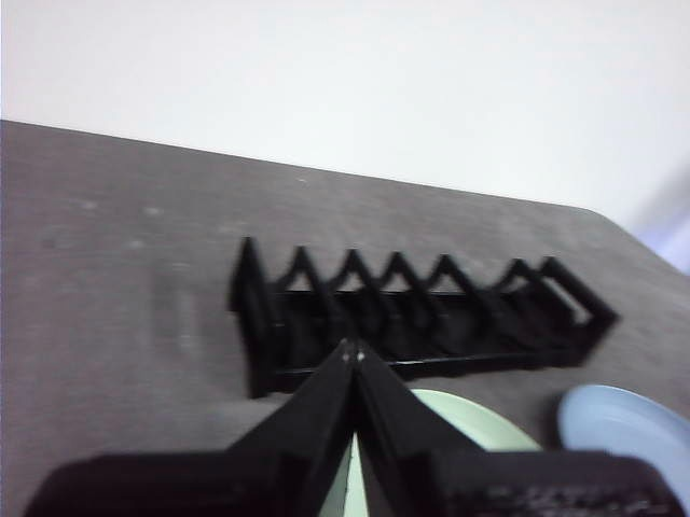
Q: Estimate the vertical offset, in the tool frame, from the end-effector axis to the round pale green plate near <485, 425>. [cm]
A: down: 20.6
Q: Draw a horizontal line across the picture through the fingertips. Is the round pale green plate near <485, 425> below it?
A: yes
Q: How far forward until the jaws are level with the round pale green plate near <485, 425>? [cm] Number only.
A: 22.5
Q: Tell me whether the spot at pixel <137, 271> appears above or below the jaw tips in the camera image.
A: above
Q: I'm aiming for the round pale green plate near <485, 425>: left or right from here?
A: right
